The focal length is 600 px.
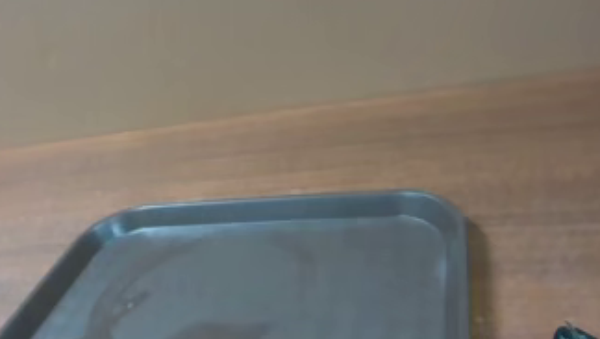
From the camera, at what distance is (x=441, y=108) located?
57.3 centimetres

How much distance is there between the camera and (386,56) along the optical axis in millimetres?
603

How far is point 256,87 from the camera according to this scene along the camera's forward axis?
0.645 meters

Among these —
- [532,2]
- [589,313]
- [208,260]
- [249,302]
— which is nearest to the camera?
[589,313]

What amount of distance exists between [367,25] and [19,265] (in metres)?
0.387

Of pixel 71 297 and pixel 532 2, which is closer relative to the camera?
pixel 71 297

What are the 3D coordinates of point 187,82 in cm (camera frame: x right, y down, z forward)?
(-12.5, -9.7, 65.6)

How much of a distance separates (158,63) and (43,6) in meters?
0.142

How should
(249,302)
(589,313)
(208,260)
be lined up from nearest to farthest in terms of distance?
(589,313)
(249,302)
(208,260)

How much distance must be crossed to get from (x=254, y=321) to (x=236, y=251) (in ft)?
0.253

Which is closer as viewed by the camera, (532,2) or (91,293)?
(91,293)

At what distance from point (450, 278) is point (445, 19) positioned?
29.5cm

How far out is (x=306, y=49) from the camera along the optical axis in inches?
24.08

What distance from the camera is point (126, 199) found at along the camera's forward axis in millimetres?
556

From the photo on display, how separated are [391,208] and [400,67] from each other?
8.48 inches

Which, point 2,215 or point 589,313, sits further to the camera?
point 2,215

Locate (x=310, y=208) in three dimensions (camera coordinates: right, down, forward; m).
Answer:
(0.007, 0.029, 0.458)

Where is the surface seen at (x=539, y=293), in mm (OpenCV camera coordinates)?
(133, 69, 351)

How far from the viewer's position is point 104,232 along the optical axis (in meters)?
0.491

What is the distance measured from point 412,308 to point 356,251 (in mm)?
67

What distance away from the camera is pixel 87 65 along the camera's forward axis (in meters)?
0.666

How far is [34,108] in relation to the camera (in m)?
0.712

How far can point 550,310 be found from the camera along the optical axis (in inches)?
13.34
